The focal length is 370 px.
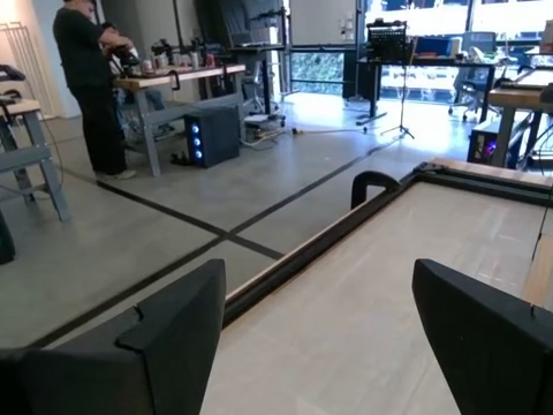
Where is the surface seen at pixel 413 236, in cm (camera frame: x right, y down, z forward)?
(23.1, 5.0, 62.4)

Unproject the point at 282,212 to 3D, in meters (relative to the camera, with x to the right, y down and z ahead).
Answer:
(0.041, 0.034, 2.404)

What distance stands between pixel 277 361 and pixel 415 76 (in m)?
4.216

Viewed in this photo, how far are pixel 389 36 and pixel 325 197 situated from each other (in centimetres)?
185.5

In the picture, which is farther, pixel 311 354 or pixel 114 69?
pixel 114 69

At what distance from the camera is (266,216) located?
2385 mm

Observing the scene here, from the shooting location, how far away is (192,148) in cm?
324.6

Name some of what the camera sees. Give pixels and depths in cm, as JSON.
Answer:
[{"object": "person", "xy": [89, 81], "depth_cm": 259.9}]

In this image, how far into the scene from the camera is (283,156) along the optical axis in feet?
11.487

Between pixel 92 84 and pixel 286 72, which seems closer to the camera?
pixel 92 84

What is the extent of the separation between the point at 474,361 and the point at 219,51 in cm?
360.9

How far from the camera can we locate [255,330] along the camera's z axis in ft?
1.475

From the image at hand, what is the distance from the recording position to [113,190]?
305.5 centimetres

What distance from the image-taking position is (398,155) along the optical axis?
3291 millimetres

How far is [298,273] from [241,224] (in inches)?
69.78

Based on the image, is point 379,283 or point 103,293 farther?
point 103,293

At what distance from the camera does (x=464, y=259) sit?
55.5cm

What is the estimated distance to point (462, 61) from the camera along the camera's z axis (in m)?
3.213
